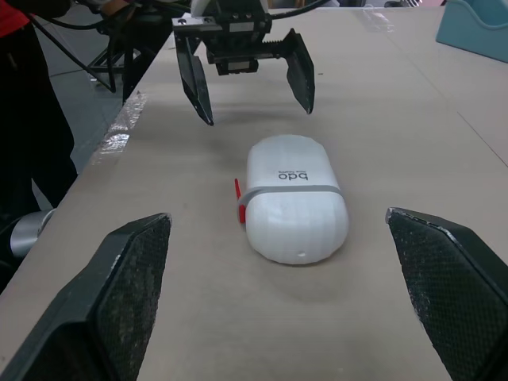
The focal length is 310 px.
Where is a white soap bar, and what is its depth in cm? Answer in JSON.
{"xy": [297, 221], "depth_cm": 17.5}
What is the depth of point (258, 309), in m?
0.176
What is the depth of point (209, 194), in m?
0.248
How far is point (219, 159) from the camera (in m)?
0.282
